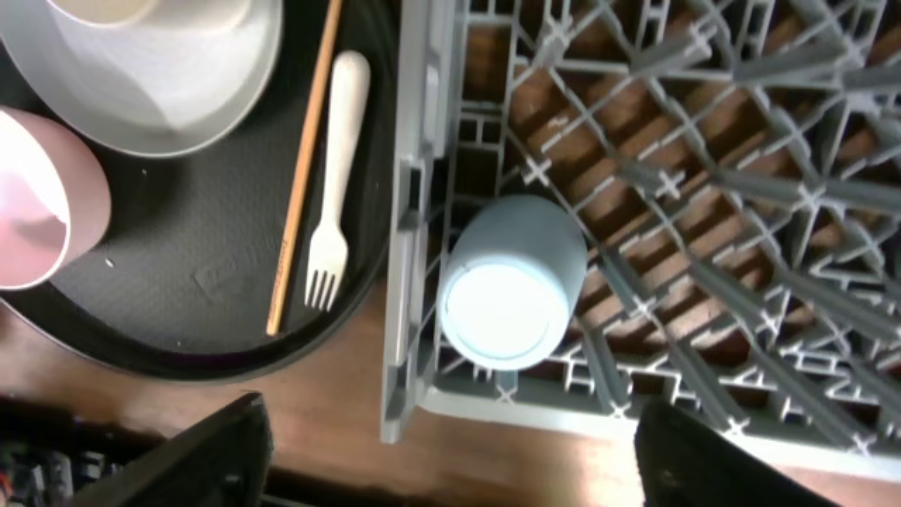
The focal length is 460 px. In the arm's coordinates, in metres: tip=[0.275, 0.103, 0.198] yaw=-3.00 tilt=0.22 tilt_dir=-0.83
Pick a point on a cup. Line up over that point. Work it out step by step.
Cup: pixel (517, 262)
Going straight down, the gripper lands at: (477, 279)
Error right in the picture ≈ 0.016 m
Error up in the picture ≈ 0.008 m
Picture right, in the arm's axes = (cos(yaw), sin(yaw)) = (cos(-3.00), sin(-3.00)) = (-0.990, -0.141)
Picture up, in the arm's axes = (-sin(yaw), cos(yaw)) = (0.141, -0.990)
Move = error right × picture right + error up × picture up = 0.016 × (-0.990, -0.141) + 0.008 × (0.141, -0.990) = (-0.015, -0.010) m
Goal = tip + move = (0.275, 0.103) + (-0.015, -0.010) = (0.260, 0.093) m
Length of the move = √((-0.015)² + (-0.010)²) = 0.018 m
Lined up to begin with (within 0.02 m)? 0.018 < 0.02, so yes
